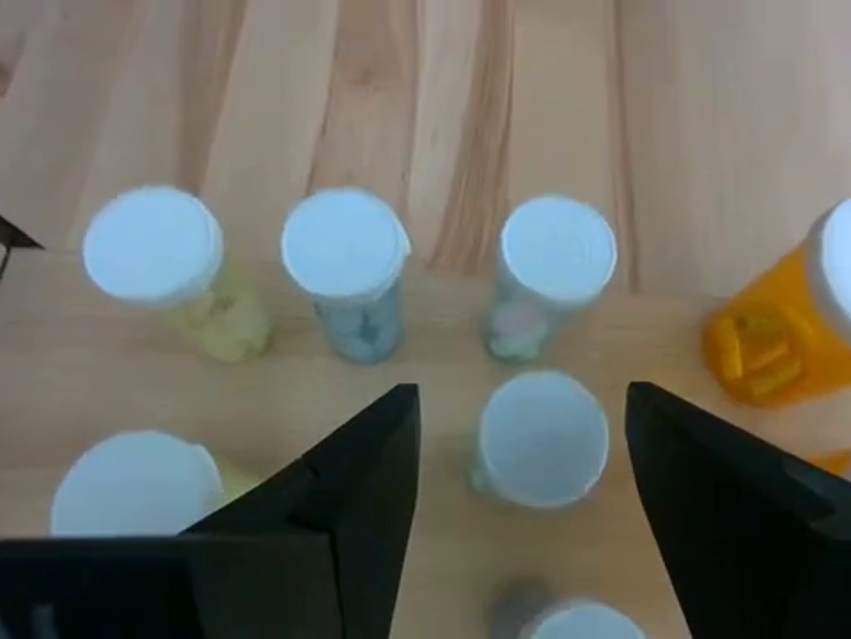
<question>If a robot misplaced the yellowish bottle at (160,258) onto the white-capped bottle at (543,437)'s location, which direction in the image fixes it, right or left?</question>
<answer>Left.</answer>
<question>To crop the pale green bottle at (554,258) out of the photo while keeping the white-capped bottle at (543,437), which edge should you trim from: top or bottom?</question>
<answer>Top.</answer>
<question>If a gradient fades the image to black at its bottom edge, which of the yellowish bottle at (160,258) or the white-capped bottle at (543,437) would be dimmed more?</question>
<answer>The white-capped bottle.</answer>
<question>Facing the lens head-on, would the pale green bottle at (554,258) be off to your right or left?</question>
<answer>Left.</answer>
<question>For the yellowish bottle at (160,258) to stay on its side of the gripper but get farther away, must it move right or left in the camera's view?</question>
<answer>Left.</answer>
